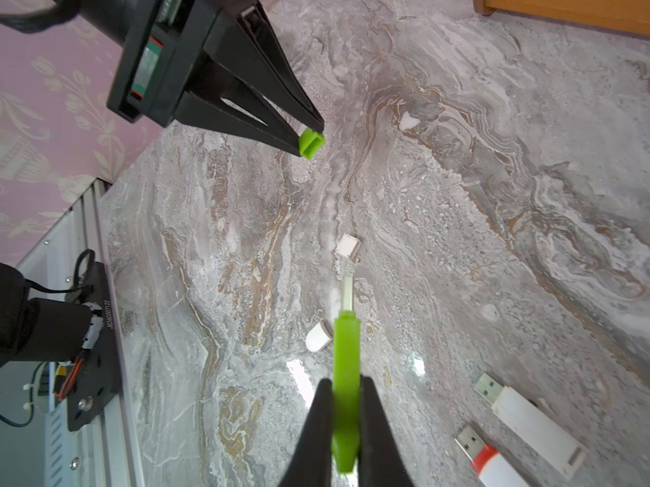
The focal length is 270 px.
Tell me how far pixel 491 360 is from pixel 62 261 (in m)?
0.629

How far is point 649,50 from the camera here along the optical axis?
0.181 metres

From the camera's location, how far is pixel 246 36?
0.433ft

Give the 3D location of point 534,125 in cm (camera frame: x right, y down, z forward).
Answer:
(16.5, -8.7, 20.2)

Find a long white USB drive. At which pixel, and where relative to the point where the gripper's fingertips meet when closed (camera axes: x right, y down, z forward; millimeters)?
(531,425), offset (106, 44, 48)

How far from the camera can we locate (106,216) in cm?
47.4

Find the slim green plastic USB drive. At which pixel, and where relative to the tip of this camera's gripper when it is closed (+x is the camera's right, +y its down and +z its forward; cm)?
(345,379), offset (0.0, -1.0, -1.1)

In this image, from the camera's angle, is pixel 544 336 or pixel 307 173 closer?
pixel 544 336

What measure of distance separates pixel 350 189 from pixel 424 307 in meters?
0.124

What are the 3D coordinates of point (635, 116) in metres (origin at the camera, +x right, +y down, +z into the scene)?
(0.214, -0.082, 0.173)

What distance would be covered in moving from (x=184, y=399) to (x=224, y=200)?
0.664 ft

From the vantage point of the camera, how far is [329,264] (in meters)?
0.246

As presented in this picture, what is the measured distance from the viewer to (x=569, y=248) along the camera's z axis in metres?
0.167

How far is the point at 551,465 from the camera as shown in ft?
0.460

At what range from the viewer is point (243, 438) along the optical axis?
0.229 m

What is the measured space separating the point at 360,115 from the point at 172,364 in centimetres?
31.2

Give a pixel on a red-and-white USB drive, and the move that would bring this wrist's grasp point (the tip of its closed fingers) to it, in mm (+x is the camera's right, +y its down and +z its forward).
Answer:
[488,459], offset (84, 63, 52)

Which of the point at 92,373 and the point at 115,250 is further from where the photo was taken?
the point at 115,250

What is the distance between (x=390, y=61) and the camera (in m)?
0.298

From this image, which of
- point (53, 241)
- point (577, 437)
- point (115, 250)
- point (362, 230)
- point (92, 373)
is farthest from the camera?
point (53, 241)
